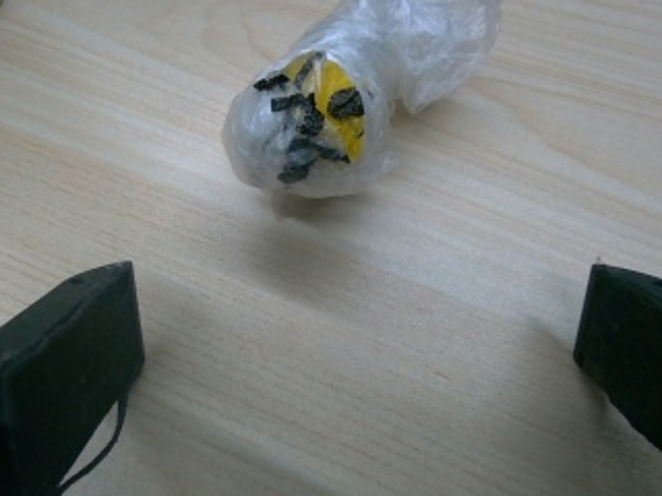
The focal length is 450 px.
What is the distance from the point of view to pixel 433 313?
102 mm

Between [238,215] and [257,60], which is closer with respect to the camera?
[238,215]

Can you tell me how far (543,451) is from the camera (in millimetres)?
89

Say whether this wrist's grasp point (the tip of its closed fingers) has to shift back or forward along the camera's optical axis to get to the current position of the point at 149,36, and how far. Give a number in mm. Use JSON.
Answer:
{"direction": "forward", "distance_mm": 30}

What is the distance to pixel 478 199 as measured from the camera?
0.380ft

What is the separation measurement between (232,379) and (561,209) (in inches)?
3.53

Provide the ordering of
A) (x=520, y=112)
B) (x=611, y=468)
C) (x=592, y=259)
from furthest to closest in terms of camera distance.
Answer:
(x=520, y=112), (x=592, y=259), (x=611, y=468)

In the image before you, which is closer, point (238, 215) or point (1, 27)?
point (238, 215)

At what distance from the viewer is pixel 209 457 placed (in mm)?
87

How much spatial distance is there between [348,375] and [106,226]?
6.9 cm

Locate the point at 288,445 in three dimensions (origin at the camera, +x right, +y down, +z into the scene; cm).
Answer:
(-0.8, 3.9, 8.8)

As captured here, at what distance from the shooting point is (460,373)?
0.314 ft

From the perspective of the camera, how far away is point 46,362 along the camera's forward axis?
0.055 metres

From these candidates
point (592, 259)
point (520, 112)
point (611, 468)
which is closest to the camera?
point (611, 468)

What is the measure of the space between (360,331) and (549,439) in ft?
0.140

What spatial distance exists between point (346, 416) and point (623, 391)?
4.9 cm

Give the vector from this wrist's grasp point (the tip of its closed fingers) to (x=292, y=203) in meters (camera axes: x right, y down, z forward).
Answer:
(-0.015, -0.018, 0.001)

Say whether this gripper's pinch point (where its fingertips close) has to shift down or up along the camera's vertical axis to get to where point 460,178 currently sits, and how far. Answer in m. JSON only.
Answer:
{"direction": "up", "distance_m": 0.025}

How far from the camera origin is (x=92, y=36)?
142 mm

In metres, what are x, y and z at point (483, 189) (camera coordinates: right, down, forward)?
(0.039, -0.015, 0.117)

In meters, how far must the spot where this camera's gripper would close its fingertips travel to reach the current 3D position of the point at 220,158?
0.047

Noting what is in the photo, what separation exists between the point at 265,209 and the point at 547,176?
0.074 m

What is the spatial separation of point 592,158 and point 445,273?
55mm

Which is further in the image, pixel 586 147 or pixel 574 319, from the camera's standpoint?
pixel 586 147

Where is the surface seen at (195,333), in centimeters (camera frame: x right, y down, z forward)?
(-3.0, 1.9, 9.8)

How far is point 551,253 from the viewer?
0.109m

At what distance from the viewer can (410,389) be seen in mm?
94
